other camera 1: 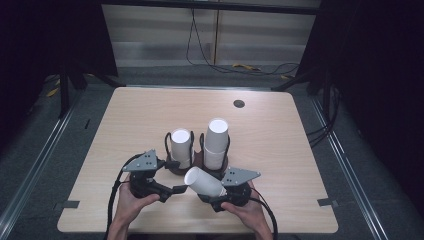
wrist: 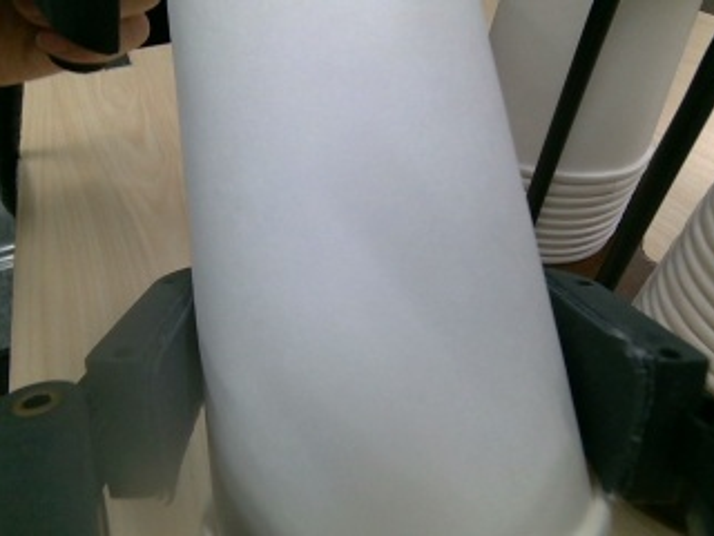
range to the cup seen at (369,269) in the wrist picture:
5.6 cm
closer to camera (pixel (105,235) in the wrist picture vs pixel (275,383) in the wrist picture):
Pixel (275,383) in the wrist picture
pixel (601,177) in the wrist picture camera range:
17.7 cm
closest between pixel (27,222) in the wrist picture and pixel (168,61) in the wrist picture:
Pixel (27,222) in the wrist picture
